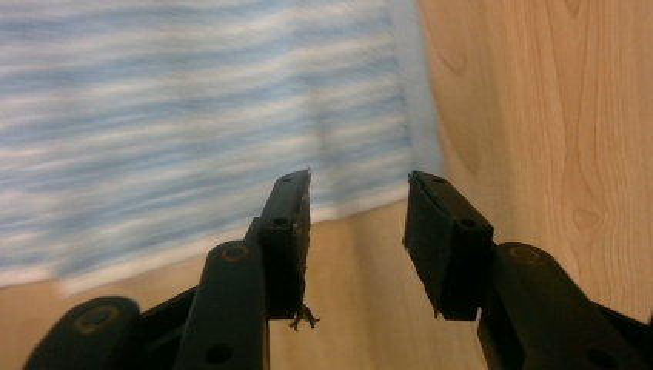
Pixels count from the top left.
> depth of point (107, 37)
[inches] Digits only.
5.8
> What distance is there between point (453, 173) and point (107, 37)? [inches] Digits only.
6.9
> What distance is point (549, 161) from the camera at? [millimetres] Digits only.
178
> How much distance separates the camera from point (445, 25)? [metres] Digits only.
0.162
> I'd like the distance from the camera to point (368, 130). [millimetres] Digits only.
165
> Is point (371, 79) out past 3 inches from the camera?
Yes
